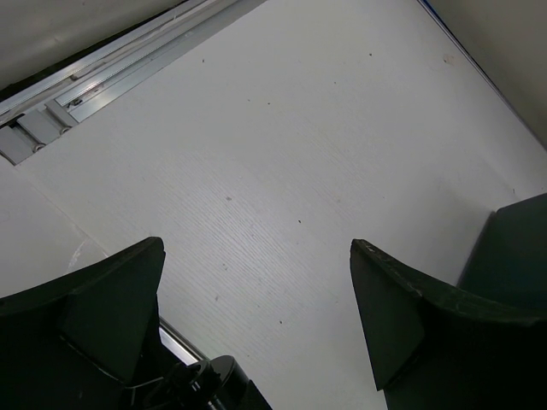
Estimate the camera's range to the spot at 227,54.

0.412 m

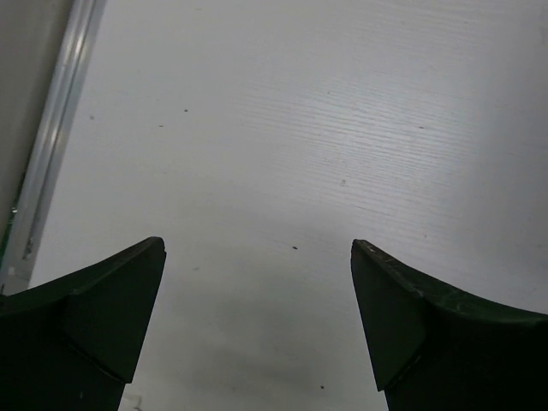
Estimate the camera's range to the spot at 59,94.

0.320 m

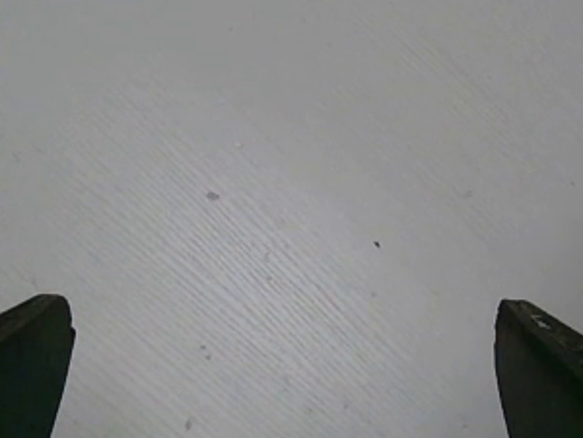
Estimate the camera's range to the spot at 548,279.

0.421 m

